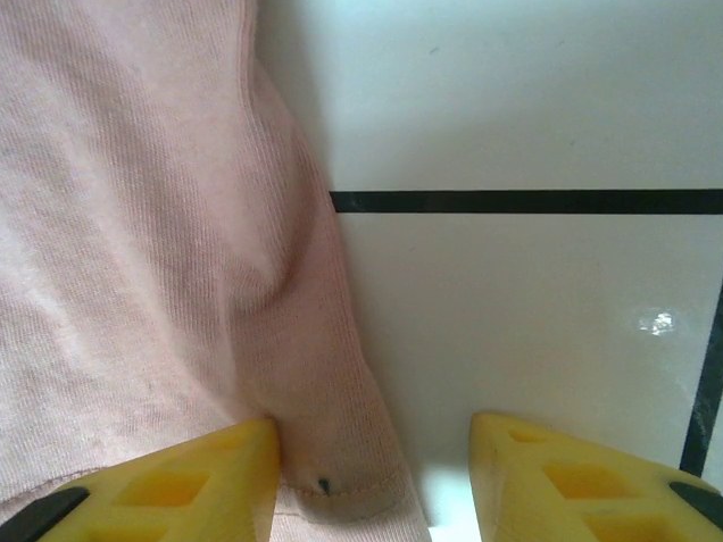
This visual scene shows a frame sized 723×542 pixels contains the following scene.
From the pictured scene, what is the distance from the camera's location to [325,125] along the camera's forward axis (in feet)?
0.253

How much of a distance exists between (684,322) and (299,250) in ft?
0.222

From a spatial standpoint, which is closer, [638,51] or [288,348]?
[638,51]

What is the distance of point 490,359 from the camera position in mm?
84

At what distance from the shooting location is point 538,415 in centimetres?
8.6

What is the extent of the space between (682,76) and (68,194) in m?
0.111

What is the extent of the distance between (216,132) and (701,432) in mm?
103

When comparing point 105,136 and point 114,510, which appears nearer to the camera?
point 114,510

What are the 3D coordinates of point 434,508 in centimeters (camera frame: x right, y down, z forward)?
(1.6, 5.3, 9.9)

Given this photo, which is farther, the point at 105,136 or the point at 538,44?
the point at 105,136

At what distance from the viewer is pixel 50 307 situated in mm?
102

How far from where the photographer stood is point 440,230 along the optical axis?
0.078m

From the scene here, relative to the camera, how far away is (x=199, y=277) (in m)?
0.093

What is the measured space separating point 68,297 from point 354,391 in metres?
0.069

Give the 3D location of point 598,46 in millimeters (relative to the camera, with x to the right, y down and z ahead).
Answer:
(34, -32, 64)

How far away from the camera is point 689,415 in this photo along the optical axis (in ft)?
0.257

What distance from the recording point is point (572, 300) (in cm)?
7.7

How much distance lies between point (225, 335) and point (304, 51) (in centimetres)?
5.6

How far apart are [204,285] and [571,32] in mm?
79

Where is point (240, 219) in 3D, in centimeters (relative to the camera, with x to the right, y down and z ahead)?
(-2.3, -1.0, 8.6)

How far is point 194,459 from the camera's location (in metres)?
0.072
